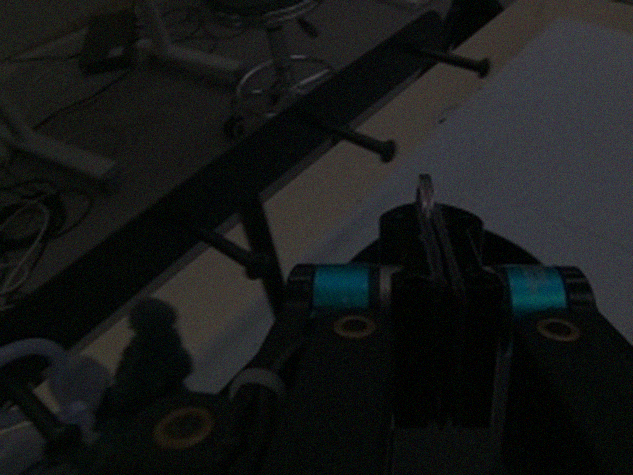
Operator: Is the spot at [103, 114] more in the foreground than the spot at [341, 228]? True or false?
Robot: False.
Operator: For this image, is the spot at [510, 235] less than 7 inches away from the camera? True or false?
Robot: False.
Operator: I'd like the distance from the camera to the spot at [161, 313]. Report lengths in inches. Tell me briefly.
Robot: 7.4 inches, roughly.
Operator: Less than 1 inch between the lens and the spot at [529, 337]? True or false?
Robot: False.
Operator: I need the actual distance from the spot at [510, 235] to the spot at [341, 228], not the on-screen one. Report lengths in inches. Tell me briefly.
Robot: Approximately 5.3 inches.
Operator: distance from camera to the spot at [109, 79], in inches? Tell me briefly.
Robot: Close to 76.7 inches.
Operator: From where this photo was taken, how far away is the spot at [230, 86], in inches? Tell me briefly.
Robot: 71.1 inches or so.
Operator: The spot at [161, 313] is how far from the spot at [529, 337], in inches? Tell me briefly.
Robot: About 5.9 inches apart.
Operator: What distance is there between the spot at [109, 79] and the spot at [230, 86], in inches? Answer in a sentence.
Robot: It comes to 19.2 inches.
